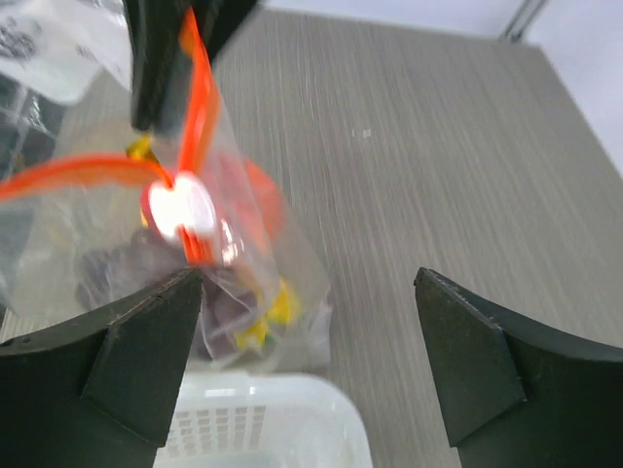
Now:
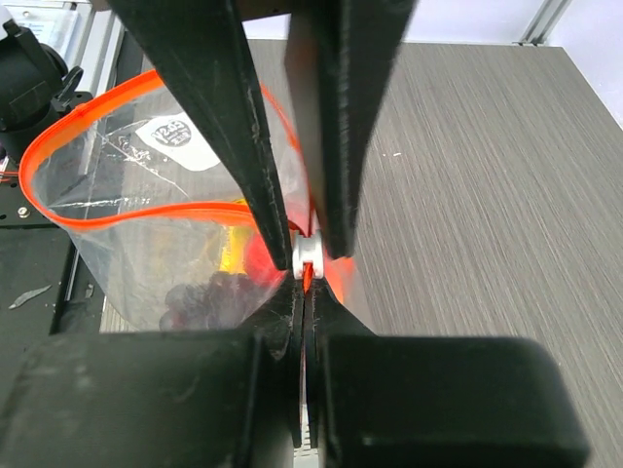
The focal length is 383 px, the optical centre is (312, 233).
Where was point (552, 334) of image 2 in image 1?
hidden
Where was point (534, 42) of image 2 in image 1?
[513, 38]
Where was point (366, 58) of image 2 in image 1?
moved
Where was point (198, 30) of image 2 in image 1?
moved
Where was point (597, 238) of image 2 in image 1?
[564, 233]
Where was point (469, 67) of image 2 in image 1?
[448, 56]
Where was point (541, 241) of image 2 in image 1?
[509, 232]
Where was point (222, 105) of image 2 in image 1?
moved
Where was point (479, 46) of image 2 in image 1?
[459, 36]
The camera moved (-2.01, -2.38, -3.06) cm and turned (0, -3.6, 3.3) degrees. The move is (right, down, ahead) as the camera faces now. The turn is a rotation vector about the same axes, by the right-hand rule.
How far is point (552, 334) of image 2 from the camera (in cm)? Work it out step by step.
Match in image 1: hidden, so can't triangulate
Estimated depth ≈ 38.9 cm
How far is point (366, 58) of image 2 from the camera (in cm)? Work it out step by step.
Match in image 1: it moved, so can't triangulate
Estimated depth ≈ 7.8 cm
